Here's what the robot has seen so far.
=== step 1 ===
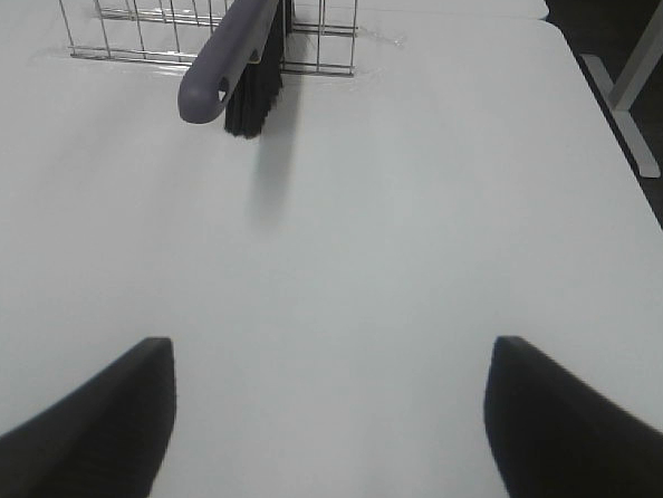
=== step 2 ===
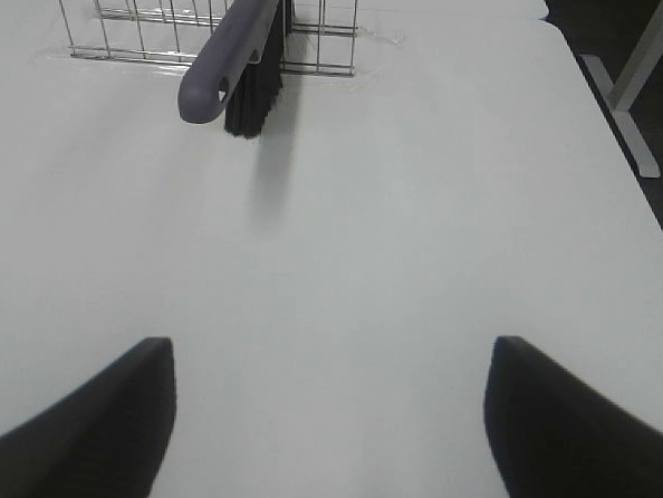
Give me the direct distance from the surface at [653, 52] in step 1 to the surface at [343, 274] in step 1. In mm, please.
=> 1581
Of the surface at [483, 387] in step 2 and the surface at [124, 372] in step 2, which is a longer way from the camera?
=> surface at [483, 387] in step 2
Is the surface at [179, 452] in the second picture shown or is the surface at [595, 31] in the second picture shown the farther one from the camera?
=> surface at [595, 31] in the second picture shown
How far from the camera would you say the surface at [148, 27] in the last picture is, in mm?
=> 628
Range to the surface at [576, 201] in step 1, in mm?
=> 500
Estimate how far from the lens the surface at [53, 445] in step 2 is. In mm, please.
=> 76
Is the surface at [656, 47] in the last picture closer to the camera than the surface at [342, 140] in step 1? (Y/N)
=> N
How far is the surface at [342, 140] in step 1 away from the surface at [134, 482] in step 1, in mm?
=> 458
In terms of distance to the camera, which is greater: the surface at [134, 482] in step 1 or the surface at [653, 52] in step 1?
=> surface at [653, 52] in step 1
